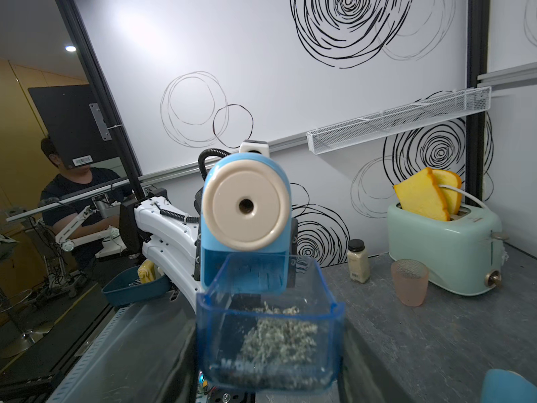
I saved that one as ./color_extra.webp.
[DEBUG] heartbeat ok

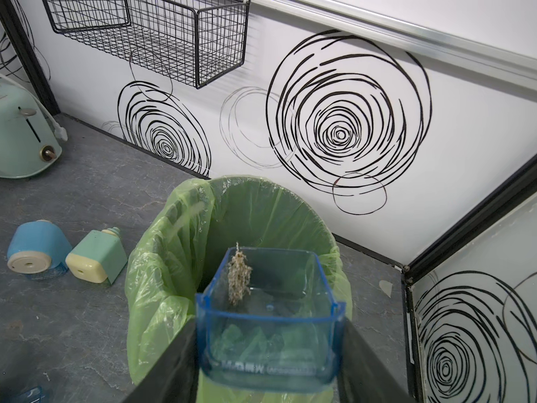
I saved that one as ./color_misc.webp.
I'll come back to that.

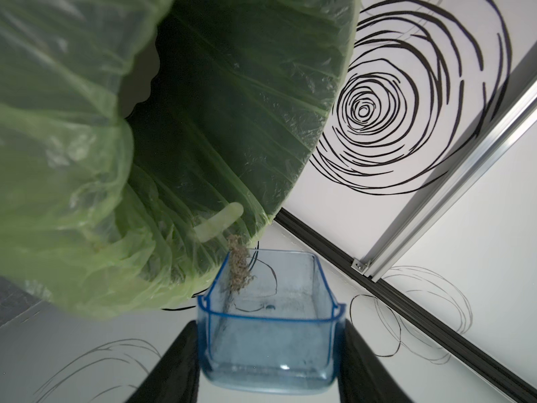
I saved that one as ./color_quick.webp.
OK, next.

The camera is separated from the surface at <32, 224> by 2.5 inches.
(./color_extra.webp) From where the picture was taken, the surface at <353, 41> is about 23.8 inches away.
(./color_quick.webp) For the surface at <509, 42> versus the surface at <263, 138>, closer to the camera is the surface at <263, 138>.
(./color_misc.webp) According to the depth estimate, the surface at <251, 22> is 16.2 inches from the camera.
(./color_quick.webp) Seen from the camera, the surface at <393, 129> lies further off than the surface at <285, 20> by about 8.8 inches.
